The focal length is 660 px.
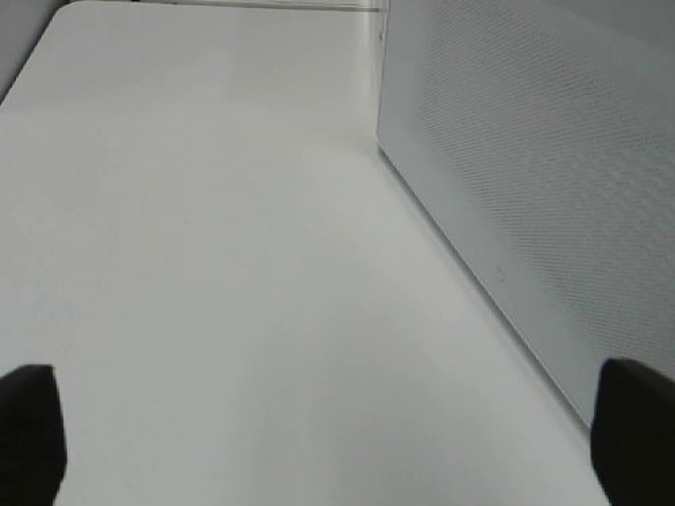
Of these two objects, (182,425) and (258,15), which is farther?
(258,15)

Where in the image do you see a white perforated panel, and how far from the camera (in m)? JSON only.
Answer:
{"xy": [552, 186], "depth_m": 0.351}

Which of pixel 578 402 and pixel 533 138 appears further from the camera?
pixel 578 402

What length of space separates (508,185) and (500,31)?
0.087 metres

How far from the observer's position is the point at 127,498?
36.6 cm

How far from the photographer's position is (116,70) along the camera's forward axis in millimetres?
626

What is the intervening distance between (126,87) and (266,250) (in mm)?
242

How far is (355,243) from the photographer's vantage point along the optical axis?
0.489m

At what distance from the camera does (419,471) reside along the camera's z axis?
14.91 inches

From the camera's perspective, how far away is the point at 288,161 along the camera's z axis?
54.7cm

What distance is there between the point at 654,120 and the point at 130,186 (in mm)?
385

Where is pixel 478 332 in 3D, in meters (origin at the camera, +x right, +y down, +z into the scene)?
(0.093, 0.052, 0.440)

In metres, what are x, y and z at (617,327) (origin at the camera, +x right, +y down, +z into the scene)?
(0.140, 0.037, 0.337)

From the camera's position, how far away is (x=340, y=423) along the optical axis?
1.302 ft

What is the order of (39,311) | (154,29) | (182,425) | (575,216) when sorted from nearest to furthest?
(575,216), (182,425), (39,311), (154,29)

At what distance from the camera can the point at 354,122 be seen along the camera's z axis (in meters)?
0.581

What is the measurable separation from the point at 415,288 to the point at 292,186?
135mm

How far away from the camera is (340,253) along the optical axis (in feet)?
1.586
